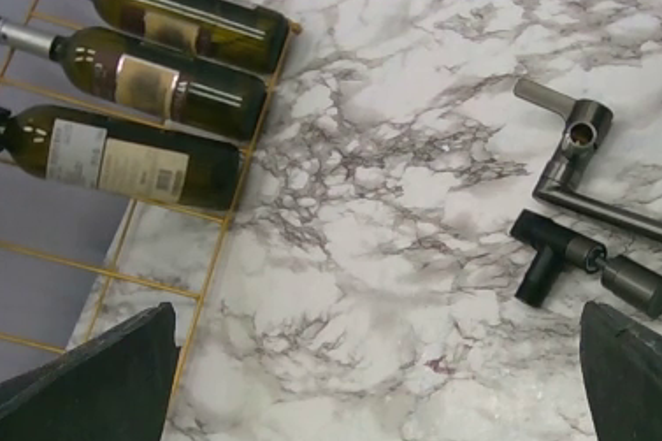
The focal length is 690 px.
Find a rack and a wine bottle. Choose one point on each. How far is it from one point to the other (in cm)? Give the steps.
Rack: at (109, 271), depth ≈ 82.7 cm
Wine bottle: at (58, 143), depth ≈ 67.8 cm
Gap across the image ≈ 13.6 cm
Depth gap = 82.7 − 67.8 = 14.9 cm
Total distance = √(gap across the image² + depth gap²) = √(13.6² + 14.9²) = 20.2 cm
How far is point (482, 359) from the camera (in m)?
0.517
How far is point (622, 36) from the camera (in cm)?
56.3
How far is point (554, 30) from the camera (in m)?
0.606
